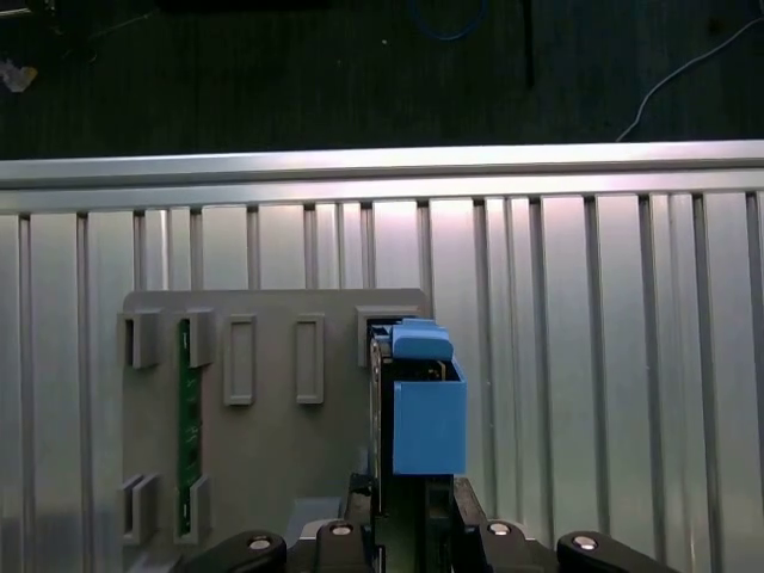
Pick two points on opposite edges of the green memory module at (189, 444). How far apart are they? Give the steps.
Actual size ≈ 13.2 cm
Edges: (189, 321), (189, 531)
Size in pixels = 531 - 321 = 210 px
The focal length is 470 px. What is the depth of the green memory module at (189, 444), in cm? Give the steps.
Depth = focal length × actual size / size in pixels = 470 × 13.2 / 210 = 29.5 cm
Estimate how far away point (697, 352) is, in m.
0.334
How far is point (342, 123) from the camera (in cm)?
115.1
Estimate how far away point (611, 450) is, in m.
0.331
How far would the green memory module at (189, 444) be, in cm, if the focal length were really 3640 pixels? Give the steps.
Depth = focal length × actual size / size in pixels = 3640 × 13.2 / 210 = 228.8 cm
